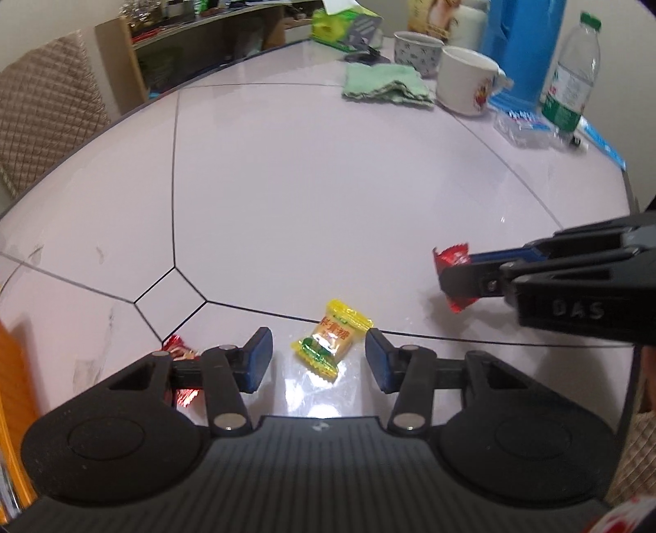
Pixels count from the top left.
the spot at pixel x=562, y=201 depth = 271 mm.
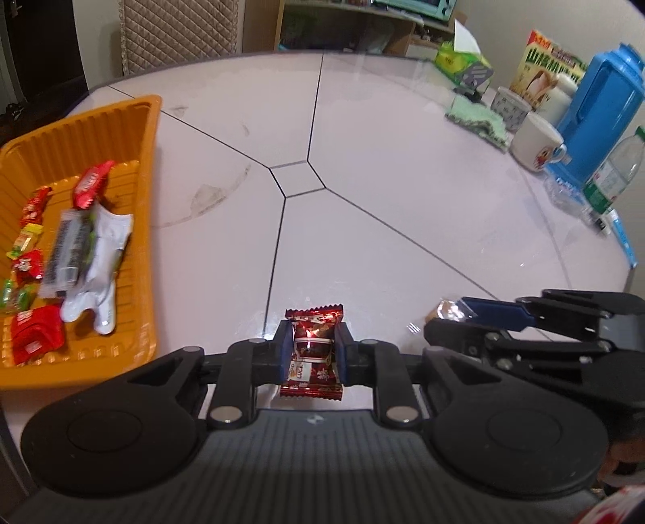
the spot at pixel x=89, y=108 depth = 334 mm.
